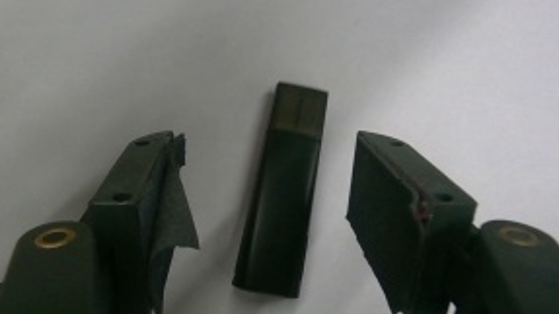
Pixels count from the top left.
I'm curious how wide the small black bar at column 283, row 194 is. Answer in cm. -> approximately 1.6 cm
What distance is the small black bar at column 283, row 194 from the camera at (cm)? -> approximately 11.6 cm
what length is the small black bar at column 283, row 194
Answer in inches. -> approximately 2.3 in
